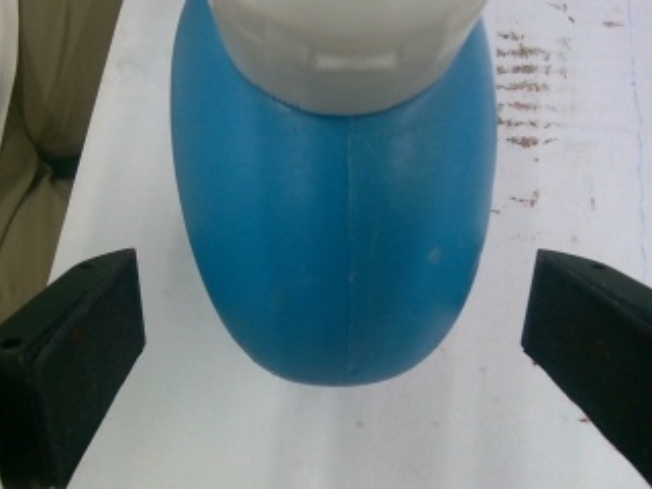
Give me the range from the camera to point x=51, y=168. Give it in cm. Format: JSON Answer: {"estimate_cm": 40.9}
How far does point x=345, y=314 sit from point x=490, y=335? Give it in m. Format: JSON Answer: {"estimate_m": 0.178}
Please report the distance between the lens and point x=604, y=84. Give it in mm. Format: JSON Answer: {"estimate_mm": 261}
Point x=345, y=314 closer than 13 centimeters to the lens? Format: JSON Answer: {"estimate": true}
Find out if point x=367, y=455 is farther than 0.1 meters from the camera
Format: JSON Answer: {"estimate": true}
